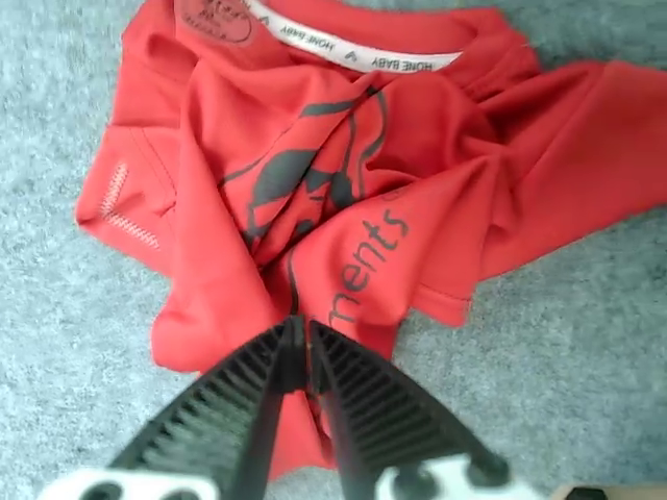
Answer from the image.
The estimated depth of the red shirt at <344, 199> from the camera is 209 mm.
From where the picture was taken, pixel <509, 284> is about 219 mm away.
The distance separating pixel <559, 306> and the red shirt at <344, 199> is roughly 110 mm.
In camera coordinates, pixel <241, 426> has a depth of 86 mm.
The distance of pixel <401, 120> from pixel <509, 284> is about 92 mm.
